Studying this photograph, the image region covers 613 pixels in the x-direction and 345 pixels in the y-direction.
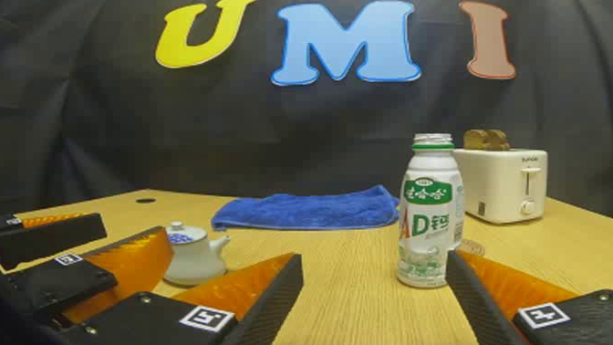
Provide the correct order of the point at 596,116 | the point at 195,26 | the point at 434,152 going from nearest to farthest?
the point at 434,152 → the point at 596,116 → the point at 195,26

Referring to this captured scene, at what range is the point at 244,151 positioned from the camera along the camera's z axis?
2.540 feet

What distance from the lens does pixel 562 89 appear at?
0.528m

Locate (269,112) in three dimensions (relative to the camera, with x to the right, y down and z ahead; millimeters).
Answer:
(-95, -170, 741)

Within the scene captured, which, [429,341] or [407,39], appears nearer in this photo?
[429,341]

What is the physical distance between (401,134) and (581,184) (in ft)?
1.700

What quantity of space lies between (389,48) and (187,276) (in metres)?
0.659

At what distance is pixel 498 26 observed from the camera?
0.567 meters

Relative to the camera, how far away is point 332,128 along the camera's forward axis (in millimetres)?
703

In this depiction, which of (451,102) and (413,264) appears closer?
(413,264)

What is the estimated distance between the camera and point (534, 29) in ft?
1.744

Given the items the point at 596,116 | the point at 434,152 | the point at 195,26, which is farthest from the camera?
the point at 195,26

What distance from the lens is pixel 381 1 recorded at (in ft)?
2.060

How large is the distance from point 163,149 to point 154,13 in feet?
1.920

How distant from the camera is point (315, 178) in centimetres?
73.1

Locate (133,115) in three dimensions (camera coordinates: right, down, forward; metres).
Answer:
(-0.581, -0.211, 0.863)

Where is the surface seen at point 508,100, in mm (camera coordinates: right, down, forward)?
(482, -202, 589)

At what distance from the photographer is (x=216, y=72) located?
2.537ft

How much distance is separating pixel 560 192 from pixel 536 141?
0.165 meters

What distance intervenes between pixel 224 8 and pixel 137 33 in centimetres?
38.2

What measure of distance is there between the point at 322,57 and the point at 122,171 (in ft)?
2.415

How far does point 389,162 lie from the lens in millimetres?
678

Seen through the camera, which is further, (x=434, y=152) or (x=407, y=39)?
(x=407, y=39)
